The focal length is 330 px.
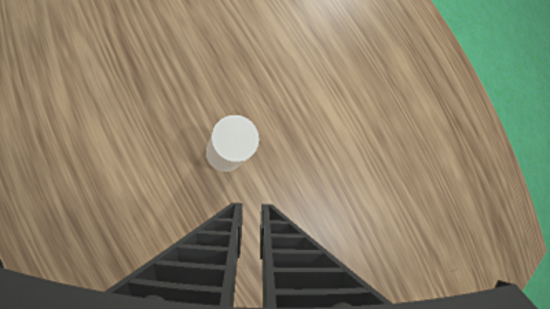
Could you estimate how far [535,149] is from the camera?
1373 mm

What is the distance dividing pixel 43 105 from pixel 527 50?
225.6 cm

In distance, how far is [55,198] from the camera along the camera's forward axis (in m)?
0.20

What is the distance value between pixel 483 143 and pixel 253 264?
0.28 metres

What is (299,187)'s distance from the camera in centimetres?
25.0

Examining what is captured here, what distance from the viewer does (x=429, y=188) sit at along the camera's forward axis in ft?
0.94

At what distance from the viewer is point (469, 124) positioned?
0.32 metres

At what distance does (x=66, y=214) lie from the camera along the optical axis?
0.20 meters

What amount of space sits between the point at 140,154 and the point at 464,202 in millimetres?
302

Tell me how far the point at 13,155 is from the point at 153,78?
12.7 centimetres

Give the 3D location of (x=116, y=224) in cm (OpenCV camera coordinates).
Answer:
(-11.1, 5.0, 20.8)

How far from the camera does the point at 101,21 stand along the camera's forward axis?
0.750 ft

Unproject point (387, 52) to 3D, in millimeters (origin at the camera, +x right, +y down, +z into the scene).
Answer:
(110, -99, 300)

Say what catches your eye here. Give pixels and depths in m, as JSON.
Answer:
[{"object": "cylinder", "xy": [231, 143], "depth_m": 0.192}]

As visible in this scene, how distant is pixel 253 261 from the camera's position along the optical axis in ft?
0.76
